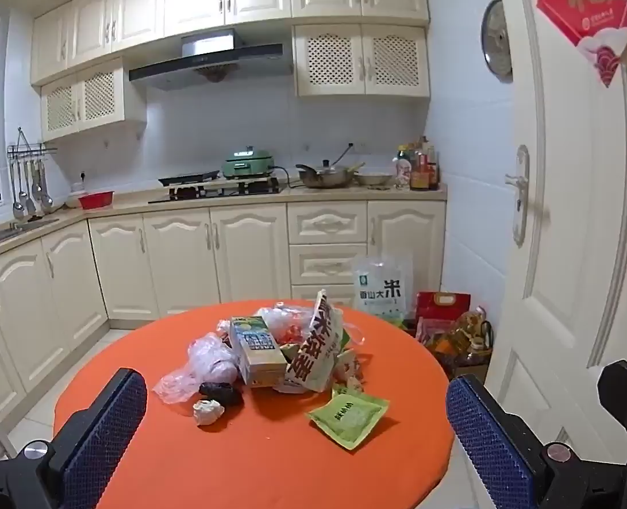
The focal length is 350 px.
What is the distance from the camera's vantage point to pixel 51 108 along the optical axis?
164.2 cm

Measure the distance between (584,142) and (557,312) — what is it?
12.99 inches

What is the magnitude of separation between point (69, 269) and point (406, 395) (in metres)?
1.726

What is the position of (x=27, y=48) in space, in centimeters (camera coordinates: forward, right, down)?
(140.7, -169.2, -129.1)

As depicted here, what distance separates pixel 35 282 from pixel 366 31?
200.0 cm

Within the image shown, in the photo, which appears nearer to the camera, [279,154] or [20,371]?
[20,371]

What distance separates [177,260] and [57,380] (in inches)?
34.15

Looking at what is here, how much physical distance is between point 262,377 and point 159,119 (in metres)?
2.027

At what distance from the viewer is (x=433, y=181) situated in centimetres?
167.1

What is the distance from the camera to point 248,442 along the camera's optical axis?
356mm

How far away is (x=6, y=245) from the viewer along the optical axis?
107.8cm

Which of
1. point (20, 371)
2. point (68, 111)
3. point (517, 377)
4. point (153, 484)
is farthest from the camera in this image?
point (68, 111)

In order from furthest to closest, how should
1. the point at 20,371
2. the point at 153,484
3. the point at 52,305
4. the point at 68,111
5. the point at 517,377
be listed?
the point at 68,111
the point at 52,305
the point at 20,371
the point at 517,377
the point at 153,484

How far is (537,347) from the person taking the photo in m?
0.669

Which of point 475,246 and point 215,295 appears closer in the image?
point 475,246

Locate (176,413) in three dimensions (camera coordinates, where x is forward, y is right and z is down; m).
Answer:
(0.397, -0.169, 0.195)

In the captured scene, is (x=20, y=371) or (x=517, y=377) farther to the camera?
(x=20, y=371)

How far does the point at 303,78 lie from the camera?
170.0 centimetres

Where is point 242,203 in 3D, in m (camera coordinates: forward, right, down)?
(1.659, -0.325, -0.240)

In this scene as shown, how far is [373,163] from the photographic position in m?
2.049

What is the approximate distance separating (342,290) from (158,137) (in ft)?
4.695

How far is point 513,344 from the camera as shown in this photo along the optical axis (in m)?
0.801

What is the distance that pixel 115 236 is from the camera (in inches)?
66.77
